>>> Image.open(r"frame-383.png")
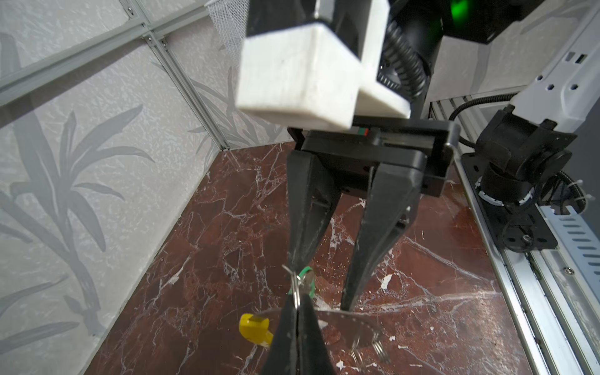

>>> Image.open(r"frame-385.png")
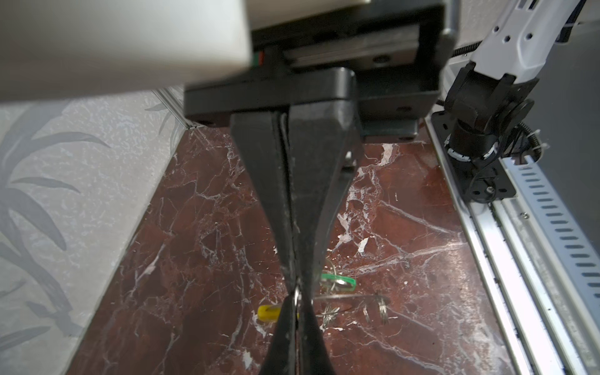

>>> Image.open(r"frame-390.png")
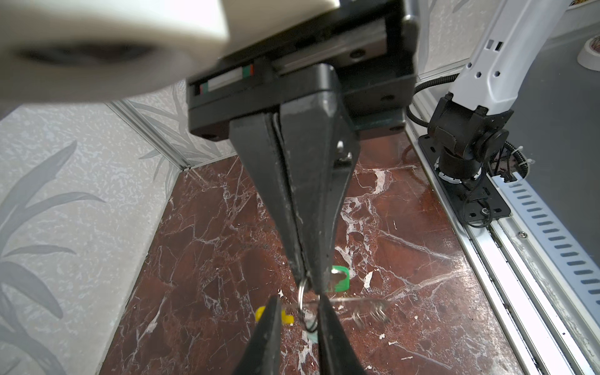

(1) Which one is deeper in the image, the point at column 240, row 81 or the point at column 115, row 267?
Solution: Of the point at column 115, row 267 and the point at column 240, row 81, the one sitting further away is the point at column 115, row 267.
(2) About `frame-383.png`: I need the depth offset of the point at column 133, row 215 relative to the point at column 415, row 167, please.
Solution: Seen from the camera, the point at column 133, row 215 lies further off than the point at column 415, row 167 by about 435 millimeters.
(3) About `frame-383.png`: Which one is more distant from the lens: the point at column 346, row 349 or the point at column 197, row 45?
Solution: When the point at column 346, row 349 and the point at column 197, row 45 are compared by camera distance, the farther is the point at column 197, row 45.
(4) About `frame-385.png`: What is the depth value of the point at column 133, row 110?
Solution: The distance from the camera to the point at column 133, row 110 comes out to 608 millimeters.
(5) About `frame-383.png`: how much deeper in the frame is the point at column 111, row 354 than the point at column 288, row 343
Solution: Taking the point at column 288, row 343 as the reference, the point at column 111, row 354 is farther away by 346 millimeters.
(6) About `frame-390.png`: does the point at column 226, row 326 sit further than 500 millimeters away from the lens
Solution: No.
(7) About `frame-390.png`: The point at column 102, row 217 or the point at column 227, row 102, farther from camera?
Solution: Out of the point at column 102, row 217 and the point at column 227, row 102, the one further from the camera is the point at column 102, row 217.
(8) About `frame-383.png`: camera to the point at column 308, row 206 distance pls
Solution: The z-distance from the camera to the point at column 308, row 206 is 134 millimeters.
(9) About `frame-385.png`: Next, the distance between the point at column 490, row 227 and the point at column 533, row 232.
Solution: The vector from the point at column 490, row 227 to the point at column 533, row 232 has a length of 48 millimeters.
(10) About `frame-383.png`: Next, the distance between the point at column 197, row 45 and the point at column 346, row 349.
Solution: The point at column 197, row 45 and the point at column 346, row 349 are 763 millimeters apart.
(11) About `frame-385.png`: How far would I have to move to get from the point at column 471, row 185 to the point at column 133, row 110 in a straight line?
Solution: A straight line from the point at column 471, row 185 to the point at column 133, row 110 would be 829 millimeters long.
